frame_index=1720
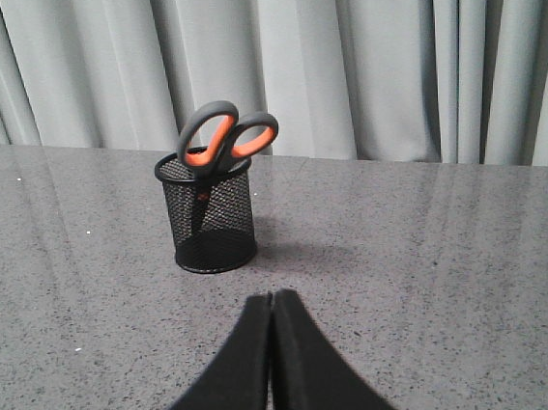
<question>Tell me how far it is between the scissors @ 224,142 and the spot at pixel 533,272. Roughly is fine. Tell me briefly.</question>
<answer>That's roughly 0.28 meters.</answer>
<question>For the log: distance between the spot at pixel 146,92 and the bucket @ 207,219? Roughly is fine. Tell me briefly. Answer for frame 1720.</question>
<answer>About 0.40 meters.</answer>
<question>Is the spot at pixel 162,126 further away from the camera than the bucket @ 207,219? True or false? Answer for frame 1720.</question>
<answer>true</answer>
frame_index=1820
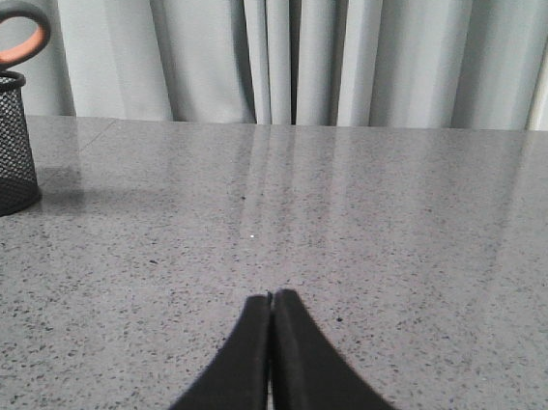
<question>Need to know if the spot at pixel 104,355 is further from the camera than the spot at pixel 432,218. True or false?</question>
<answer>false</answer>
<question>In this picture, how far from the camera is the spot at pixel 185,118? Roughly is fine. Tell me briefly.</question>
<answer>Depth: 0.68 meters.</answer>
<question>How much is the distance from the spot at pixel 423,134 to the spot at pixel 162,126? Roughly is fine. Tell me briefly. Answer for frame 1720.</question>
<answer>I'd say 0.40 meters.</answer>
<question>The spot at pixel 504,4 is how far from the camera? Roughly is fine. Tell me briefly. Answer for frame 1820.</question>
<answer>Approximately 0.61 meters.</answer>
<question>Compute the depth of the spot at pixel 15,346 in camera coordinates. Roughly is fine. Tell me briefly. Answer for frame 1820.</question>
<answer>Around 0.23 meters.</answer>
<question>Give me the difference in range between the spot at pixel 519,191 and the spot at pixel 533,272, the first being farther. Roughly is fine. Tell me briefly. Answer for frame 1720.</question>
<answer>0.14 meters behind.</answer>
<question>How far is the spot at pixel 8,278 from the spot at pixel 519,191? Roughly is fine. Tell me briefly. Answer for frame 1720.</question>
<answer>About 0.55 meters.</answer>
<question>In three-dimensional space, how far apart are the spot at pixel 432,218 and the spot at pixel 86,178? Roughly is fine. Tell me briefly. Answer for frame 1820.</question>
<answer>Straight line: 0.31 meters.</answer>
